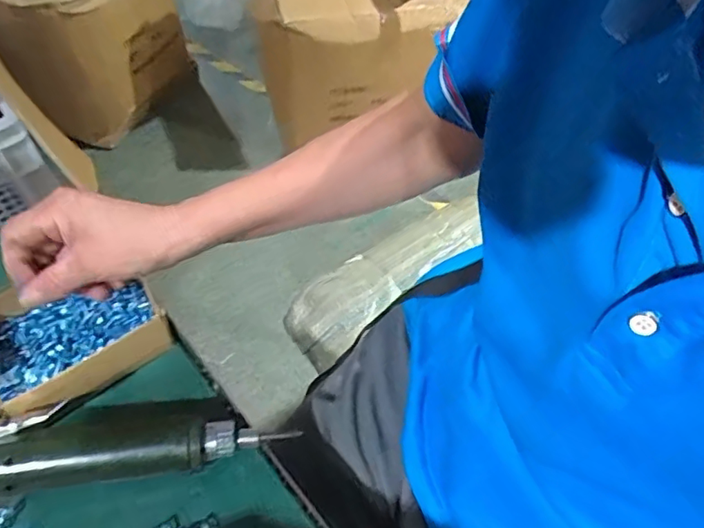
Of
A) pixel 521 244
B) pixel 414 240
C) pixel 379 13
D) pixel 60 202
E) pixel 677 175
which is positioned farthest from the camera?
pixel 379 13

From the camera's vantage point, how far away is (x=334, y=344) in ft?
2.098

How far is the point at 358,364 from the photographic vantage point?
50.0 centimetres

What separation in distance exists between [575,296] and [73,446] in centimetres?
32.7

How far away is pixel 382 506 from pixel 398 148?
288 mm

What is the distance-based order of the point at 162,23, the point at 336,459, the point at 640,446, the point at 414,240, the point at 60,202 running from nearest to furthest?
the point at 640,446, the point at 60,202, the point at 336,459, the point at 414,240, the point at 162,23

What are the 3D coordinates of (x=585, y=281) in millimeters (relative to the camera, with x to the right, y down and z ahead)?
(104, 8, 247)

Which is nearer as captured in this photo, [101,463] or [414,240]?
[101,463]

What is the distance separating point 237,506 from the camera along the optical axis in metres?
0.383

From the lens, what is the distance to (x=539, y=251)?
0.938 ft

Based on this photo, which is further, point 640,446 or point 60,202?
point 60,202

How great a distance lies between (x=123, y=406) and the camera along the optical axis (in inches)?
16.47

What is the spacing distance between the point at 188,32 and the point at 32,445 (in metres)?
1.658

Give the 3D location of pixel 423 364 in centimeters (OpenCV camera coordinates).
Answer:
(5.8, 8.2, 44.9)

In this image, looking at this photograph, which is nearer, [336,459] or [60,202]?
[60,202]

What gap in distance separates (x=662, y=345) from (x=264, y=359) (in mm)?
1080

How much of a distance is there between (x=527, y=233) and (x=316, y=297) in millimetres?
394

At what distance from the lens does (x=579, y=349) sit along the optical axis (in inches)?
9.94

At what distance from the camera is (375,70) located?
1.298m

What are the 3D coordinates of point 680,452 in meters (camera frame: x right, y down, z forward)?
(0.130, 0.075, 0.219)

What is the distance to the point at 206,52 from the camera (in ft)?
5.698

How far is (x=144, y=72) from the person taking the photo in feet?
4.972

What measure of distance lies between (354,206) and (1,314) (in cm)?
29.0
